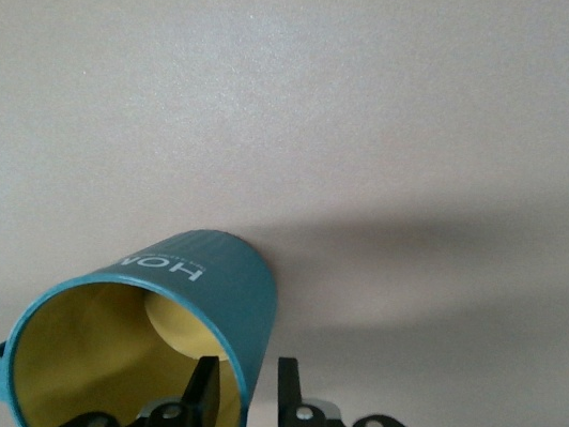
Operator: what is distance of the point at (460, 91) to the camera
a) 362 mm
b) 104 mm
c) 56 mm
d) 194 mm
Robot: d) 194 mm
Operator: what is distance of the point at (24, 210) to the camera
a) 369 mm
b) 230 mm
Robot: b) 230 mm
Operator: what is distance of the cup at (157, 326) to the camera
a) 411 mm
b) 220 mm
c) 1434 mm
d) 767 mm
Robot: b) 220 mm
Operator: what is distance of the point at (560, 286) to the camera
a) 343 mm
b) 116 mm
c) 199 mm
d) 67 mm
Robot: c) 199 mm
Operator: what is distance of the point at (147, 17) to the camera
a) 207 mm
b) 55 mm
c) 106 mm
Robot: a) 207 mm
